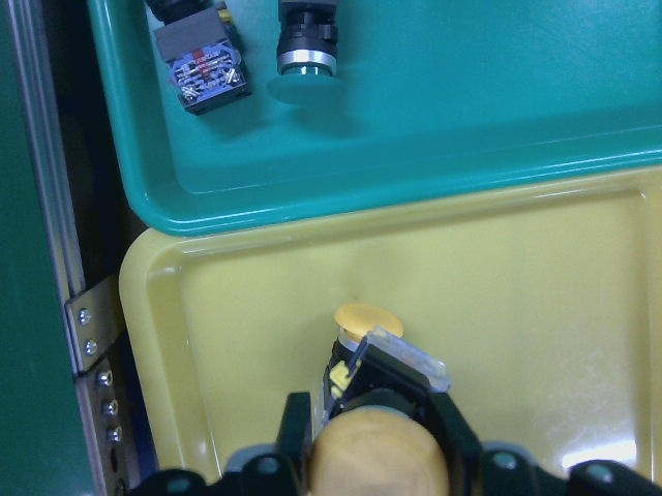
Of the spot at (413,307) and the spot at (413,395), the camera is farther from the spot at (413,307).
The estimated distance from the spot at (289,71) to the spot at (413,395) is 157 mm.
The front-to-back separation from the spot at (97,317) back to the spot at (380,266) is 50 mm.
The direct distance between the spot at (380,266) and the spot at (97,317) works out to 154 mm.
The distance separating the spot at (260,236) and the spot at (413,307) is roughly 103 mm.
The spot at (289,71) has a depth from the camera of 229 mm.
